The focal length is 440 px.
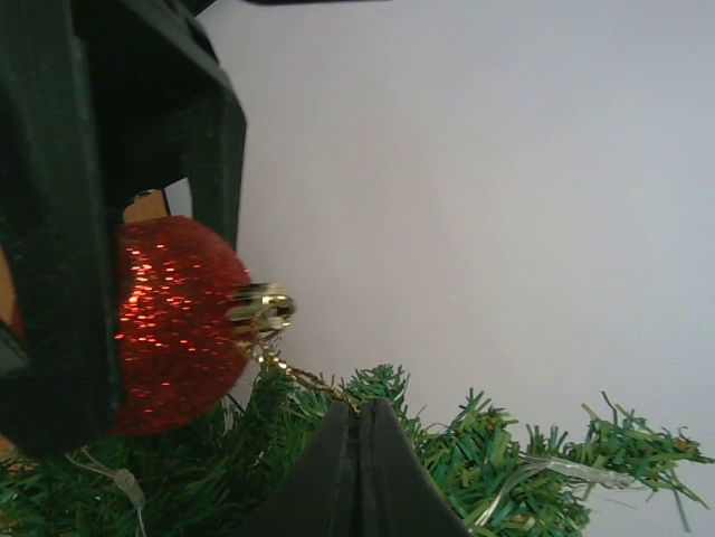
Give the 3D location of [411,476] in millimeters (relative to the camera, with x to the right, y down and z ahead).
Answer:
(8, 30, 61)

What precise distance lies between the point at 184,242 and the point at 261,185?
595mm

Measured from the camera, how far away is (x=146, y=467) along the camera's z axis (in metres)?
0.182

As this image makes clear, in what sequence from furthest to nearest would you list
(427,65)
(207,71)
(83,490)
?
(427,65) > (83,490) > (207,71)

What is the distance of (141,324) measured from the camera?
0.080 metres

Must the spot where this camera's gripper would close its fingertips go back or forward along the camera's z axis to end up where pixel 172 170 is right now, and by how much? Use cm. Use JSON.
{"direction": "forward", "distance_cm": 3.5}

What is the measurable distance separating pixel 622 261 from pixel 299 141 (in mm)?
447

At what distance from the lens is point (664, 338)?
0.450 meters

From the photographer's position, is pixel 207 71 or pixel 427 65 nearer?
pixel 207 71

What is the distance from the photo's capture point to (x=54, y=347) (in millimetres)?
68

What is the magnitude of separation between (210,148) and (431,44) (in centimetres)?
53.4

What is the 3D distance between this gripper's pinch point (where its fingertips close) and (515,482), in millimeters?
86

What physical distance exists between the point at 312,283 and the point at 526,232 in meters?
0.289

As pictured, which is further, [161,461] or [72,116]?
[161,461]

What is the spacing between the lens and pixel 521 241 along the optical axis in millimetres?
512

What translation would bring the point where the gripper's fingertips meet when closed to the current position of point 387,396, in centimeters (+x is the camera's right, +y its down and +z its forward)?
(1.3, 2.8, 10.8)

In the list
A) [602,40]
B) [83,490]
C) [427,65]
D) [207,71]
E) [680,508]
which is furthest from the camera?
[427,65]

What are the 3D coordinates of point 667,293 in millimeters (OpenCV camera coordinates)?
(324, 28, 451)

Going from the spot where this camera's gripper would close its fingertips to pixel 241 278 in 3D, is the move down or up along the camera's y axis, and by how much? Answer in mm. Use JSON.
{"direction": "up", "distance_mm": 30}

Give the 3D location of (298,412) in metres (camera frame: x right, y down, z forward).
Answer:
(-0.030, 0.076, 0.227)

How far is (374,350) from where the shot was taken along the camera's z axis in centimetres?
57.3

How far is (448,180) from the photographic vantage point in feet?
1.809

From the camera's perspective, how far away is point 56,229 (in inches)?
2.50

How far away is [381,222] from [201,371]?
1.668ft

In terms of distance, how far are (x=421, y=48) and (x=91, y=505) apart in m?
0.590

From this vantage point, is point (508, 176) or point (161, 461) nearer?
point (161, 461)

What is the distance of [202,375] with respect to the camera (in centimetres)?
8.5
